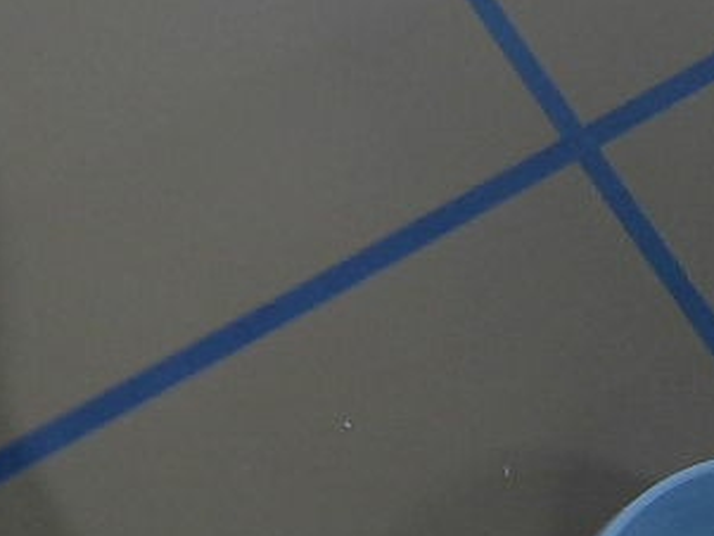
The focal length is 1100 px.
Operator: Give the 3D distance separating the spot at [610, 359] and the spot at [705, 252]. I need it in centimeters. Return JSON.
Robot: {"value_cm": 5.0}
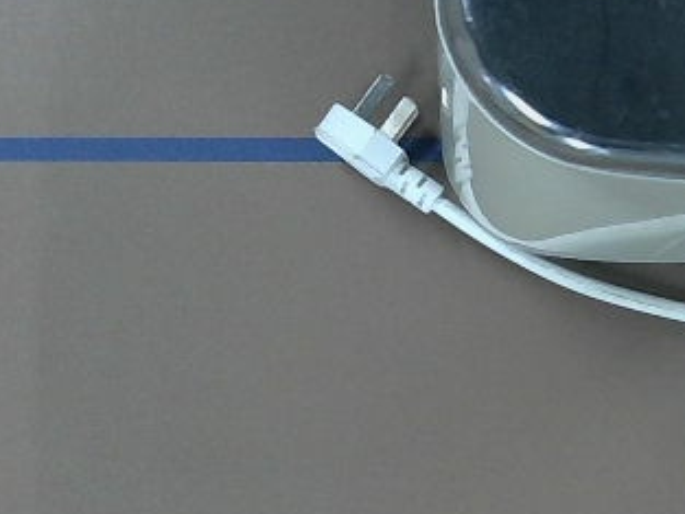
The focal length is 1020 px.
Operator: Give the 3D distance separating the spot at [653, 243] and the spot at [581, 423]. I need it in centimeters. Return JSON.
Robot: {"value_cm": 8.6}
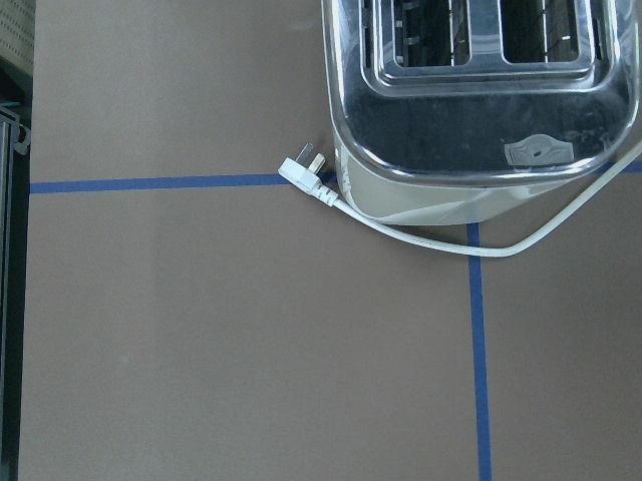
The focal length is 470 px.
Operator: Give the 3D distance separating the spot at [376, 38] and the spot at [155, 116]. I need it in centimeters. Return JSON.
Robot: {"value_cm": 26.1}
